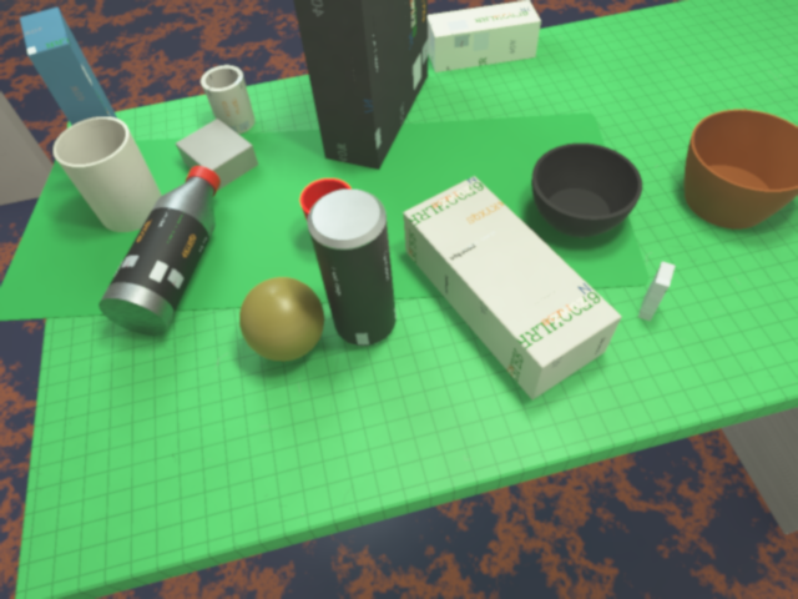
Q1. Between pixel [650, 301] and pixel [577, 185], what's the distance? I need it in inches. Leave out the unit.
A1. 5.9

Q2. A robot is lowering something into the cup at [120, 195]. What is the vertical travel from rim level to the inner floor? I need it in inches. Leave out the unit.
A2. 3.3

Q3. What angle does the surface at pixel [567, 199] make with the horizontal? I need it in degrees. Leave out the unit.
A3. 0

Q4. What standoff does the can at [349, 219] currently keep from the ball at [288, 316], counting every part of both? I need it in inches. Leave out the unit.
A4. 0.2

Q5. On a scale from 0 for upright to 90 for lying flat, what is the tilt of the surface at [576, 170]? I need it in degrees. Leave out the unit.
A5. 25

